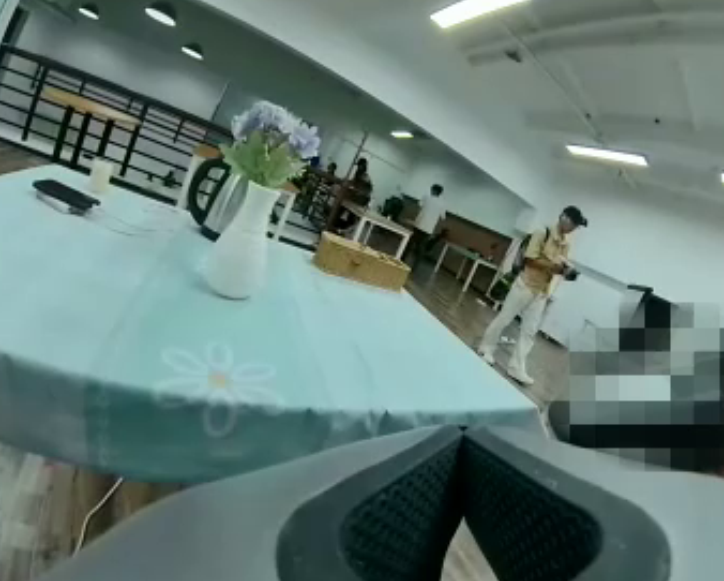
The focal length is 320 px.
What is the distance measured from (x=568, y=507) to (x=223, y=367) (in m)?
0.412

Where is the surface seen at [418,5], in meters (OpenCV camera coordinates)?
(0.474, -3.449, 3.102)

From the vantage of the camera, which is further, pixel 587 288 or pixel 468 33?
pixel 587 288

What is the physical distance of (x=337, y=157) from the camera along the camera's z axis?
5144 millimetres

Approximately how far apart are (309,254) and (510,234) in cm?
537.3

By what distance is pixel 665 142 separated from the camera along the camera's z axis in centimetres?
255.7

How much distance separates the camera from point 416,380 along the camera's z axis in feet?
1.823

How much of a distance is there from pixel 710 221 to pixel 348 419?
17.545 ft

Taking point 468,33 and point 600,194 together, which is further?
point 600,194

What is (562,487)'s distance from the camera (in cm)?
6.0

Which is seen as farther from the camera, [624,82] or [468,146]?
[468,146]

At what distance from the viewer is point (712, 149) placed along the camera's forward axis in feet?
6.747

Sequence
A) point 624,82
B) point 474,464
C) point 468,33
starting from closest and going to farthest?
point 474,464
point 624,82
point 468,33

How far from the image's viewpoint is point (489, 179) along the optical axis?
5171 millimetres

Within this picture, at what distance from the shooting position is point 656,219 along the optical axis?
3423 millimetres

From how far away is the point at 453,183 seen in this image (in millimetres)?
5519

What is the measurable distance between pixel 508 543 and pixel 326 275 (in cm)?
90.2

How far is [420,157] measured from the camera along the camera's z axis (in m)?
5.420

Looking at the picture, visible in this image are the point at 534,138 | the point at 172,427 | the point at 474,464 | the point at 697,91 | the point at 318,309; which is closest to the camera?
the point at 474,464

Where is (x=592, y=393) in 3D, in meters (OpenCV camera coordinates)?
(0.094, 0.046, 0.111)

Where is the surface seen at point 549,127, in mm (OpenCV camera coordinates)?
(2827, -2610, 4137)

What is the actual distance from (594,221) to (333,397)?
5.547m

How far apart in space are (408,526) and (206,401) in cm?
32.2
